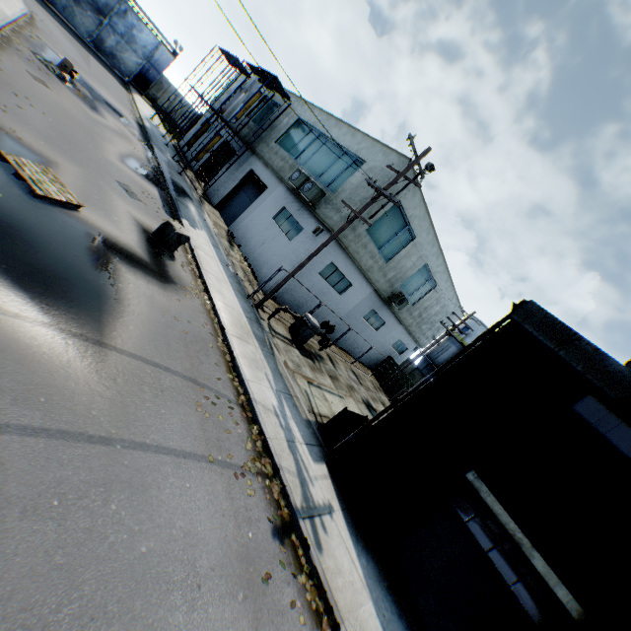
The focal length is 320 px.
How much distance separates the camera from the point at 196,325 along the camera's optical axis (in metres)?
9.23

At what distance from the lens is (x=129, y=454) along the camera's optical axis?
15.7 ft

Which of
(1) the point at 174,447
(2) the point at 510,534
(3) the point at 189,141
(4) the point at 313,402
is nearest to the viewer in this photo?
(1) the point at 174,447

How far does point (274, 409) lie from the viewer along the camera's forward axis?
9.03m

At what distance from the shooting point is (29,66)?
1320 cm

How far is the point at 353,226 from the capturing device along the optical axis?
1650cm

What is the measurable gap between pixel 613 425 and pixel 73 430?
8.63 m

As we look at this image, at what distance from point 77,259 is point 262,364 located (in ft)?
19.0

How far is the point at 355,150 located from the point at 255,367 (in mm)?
13884

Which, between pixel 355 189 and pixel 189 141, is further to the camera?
pixel 189 141

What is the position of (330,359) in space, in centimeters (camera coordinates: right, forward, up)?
(94, 1936, -269)

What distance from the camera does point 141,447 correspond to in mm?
5035

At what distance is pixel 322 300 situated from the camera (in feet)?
64.3

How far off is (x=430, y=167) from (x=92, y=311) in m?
15.8

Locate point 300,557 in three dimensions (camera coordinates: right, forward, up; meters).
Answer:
(-0.30, 6.12, -4.70)

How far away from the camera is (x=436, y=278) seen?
2358 centimetres

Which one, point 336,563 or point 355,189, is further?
point 355,189

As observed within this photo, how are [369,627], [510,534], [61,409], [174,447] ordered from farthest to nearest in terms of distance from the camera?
[510,534] → [369,627] → [174,447] → [61,409]

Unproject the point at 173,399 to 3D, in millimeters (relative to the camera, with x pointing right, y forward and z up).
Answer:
(-2863, 6340, -1694)

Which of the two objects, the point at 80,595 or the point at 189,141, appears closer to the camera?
the point at 80,595

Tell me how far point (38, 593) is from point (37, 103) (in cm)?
1504

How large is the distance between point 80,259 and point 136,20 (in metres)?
40.2

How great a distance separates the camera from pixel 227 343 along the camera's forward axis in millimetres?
9781
